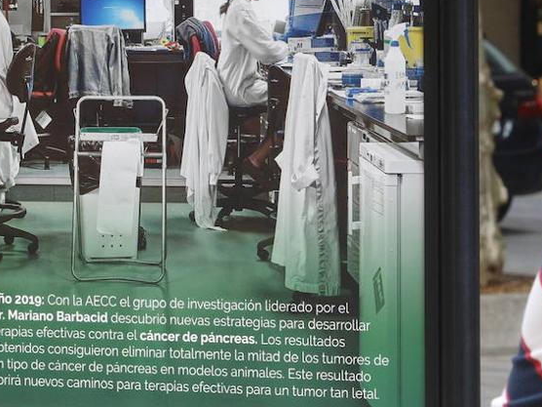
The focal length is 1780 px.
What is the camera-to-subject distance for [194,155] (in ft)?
11.2

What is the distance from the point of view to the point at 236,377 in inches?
132

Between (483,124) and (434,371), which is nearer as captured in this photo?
(434,371)

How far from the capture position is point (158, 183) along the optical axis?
11.2ft

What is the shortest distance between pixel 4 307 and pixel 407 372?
2.63ft

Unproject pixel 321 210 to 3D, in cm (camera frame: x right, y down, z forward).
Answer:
(9, 1, 332)

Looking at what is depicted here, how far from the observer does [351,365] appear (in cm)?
331

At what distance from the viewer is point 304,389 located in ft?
10.9

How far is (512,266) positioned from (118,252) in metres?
9.91

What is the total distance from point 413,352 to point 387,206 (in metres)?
0.27

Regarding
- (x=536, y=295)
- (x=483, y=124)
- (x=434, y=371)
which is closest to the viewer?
(x=536, y=295)

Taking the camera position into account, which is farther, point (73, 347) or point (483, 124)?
point (483, 124)

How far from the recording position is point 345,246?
130 inches

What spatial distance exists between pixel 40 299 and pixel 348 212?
0.63m

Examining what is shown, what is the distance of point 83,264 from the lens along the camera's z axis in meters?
3.44

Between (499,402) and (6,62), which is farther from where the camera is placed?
(6,62)

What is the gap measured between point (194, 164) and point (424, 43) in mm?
502

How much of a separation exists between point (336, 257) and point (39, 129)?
651 millimetres

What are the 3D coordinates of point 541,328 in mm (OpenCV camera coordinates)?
(309, 143, 2038)

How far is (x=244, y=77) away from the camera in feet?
11.0

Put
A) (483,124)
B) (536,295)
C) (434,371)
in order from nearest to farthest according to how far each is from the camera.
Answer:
1. (536,295)
2. (434,371)
3. (483,124)

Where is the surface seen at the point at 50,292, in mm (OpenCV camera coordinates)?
(-426, 171, 3458)

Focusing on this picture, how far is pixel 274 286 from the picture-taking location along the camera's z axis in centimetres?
335
